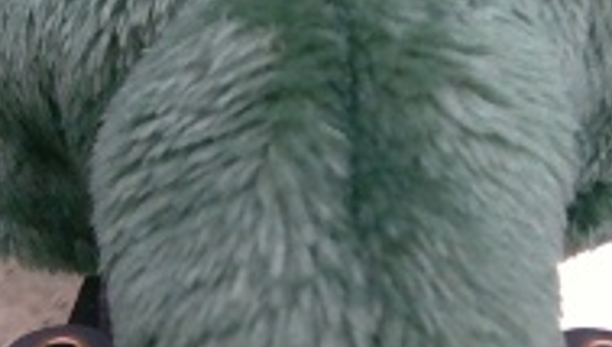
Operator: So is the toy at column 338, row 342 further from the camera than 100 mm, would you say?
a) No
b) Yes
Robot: a)
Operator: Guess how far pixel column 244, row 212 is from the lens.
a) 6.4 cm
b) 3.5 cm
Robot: a)
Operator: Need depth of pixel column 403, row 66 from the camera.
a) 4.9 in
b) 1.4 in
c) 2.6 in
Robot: c)
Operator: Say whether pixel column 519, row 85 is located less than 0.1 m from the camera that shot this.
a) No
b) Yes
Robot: b)
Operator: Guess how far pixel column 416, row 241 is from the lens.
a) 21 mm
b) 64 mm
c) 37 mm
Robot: b)
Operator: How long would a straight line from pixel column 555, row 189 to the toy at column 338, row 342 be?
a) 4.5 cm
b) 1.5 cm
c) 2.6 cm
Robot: c)
